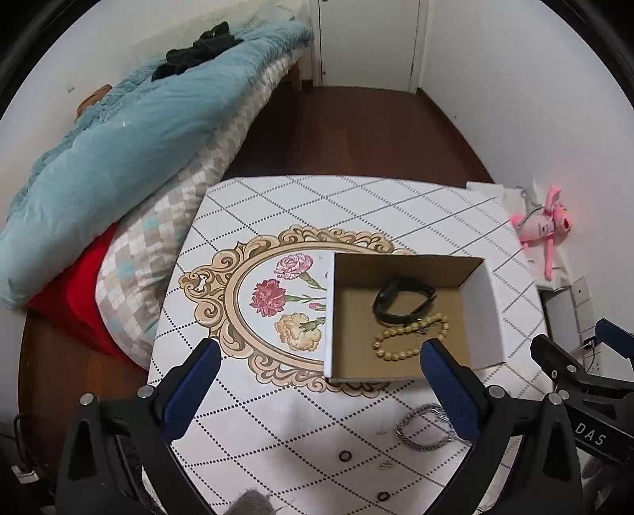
- the point at x=277, y=308 depth (from camera): 11.3 inches.
- range to the point at x=238, y=182: 15.9 inches.
- distance from camera to the point at x=293, y=113: 56.2 inches.
- the point at x=193, y=161 camera distance: 17.0 inches.
- lens-to-point at x=502, y=242 distance: 12.9 inches.
- the point at x=309, y=356 depth (from camera): 10.2 inches.
- viewer distance to the point at x=346, y=338: 10.5 inches.
- the point at x=502, y=242 → the point at x=238, y=182 length: 18.8 inches.
